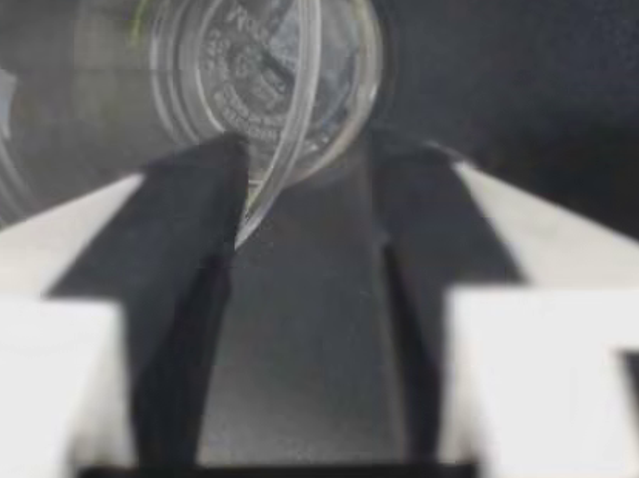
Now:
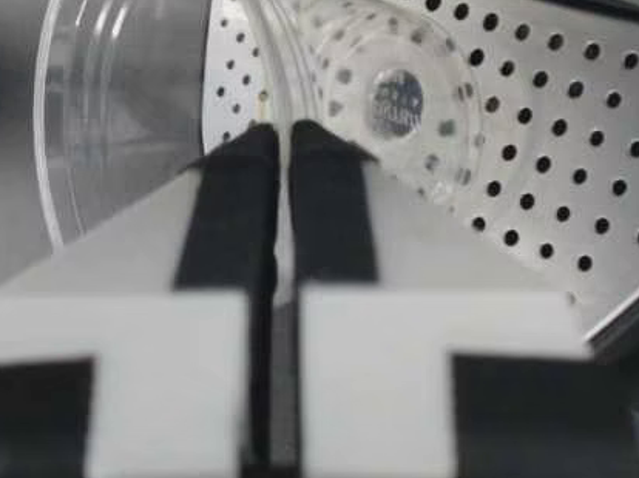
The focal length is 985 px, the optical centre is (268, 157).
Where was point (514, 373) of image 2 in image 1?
on the gripper
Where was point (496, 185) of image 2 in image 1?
out of view
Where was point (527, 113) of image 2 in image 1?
out of view
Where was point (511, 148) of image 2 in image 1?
out of view
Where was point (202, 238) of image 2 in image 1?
on the gripper
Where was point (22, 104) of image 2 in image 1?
out of view
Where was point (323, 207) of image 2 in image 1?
on the gripper
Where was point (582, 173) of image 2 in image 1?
out of view
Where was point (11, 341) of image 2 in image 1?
on the gripper
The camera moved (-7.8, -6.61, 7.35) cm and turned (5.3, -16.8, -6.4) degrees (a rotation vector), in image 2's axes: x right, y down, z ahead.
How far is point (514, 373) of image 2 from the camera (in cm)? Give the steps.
Same point in image 1: it moves with the camera, so can't triangulate
Estimated depth ≈ 6.2 cm
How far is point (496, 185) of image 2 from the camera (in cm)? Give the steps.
Same point in image 1: out of view, so can't triangulate
Estimated depth ≈ 23.2 cm
